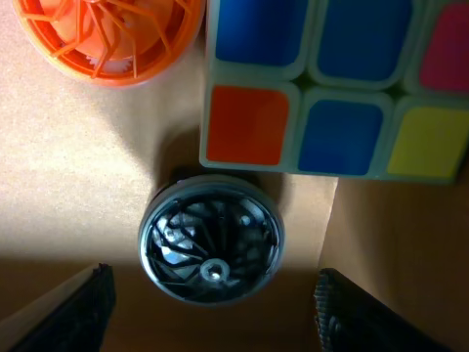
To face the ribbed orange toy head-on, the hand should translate 27mm to the left and 69mm up.
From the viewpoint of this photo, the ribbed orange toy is 86mm away.
